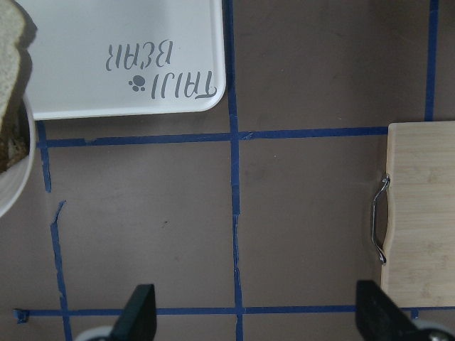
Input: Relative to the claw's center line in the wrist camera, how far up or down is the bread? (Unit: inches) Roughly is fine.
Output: up: 6
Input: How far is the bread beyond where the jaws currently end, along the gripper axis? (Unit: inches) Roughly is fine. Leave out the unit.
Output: 4
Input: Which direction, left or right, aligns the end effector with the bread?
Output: left
